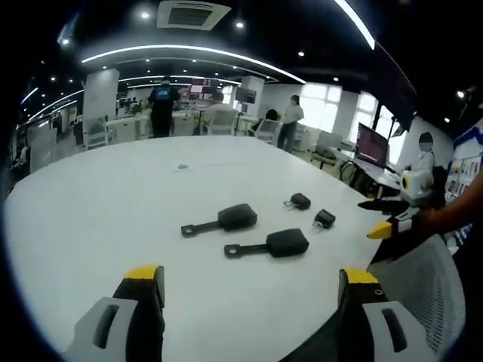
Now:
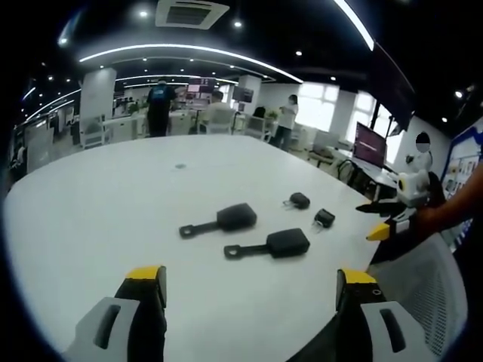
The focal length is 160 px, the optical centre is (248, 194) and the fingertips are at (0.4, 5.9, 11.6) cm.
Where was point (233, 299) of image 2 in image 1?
[232, 296]
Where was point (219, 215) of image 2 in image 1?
[220, 215]
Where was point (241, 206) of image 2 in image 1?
[242, 206]
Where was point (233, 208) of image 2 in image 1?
[234, 208]
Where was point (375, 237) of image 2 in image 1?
[377, 235]
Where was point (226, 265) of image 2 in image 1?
[226, 264]
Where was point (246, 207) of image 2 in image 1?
[247, 207]
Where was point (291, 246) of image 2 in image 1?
[291, 246]
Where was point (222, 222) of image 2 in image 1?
[223, 221]
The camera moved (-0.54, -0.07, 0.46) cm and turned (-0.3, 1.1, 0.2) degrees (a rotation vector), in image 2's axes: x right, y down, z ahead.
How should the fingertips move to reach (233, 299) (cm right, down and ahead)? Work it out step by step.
Match in image 1: (232, 296)
Lens distortion: too large to triangulate
Depth ~ 19.2 cm
Right of the camera ~ -2.2 cm
Down from the camera ~ 14.9 cm
Offset = (right, down, depth) - fingertips = (-2.2, 14.9, 19.2) - (0.4, 5.9, 11.6) = (-2.6, 9.0, 7.6) cm
Would closing now pinch that exact spot? no
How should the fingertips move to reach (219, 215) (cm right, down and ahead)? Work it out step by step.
Match in image 1: (220, 215)
Lens distortion: small
Without the rotation = (220, 215) rotated by (0.3, -1.1, -0.2) degrees = (217, 214)
Parallax in x = 217 - 219 = -2 px, too small to triangulate
Depth ~ 31.8 cm
Right of the camera = (x - centre x) * depth / focal length = (219 - 248) * 31.8 / 160 = -5.8 cm
Down from the camera = (y - centre y) * depth / focal length = (215 - 194) * 31.8 / 160 = 4.2 cm
Offset = (right, down, depth) - fingertips = (-5.8, 4.2, 31.8) - (0.4, 5.9, 11.6) = (-6.2, -1.7, 20.2) cm
Would closing now pinch that exact spot? no
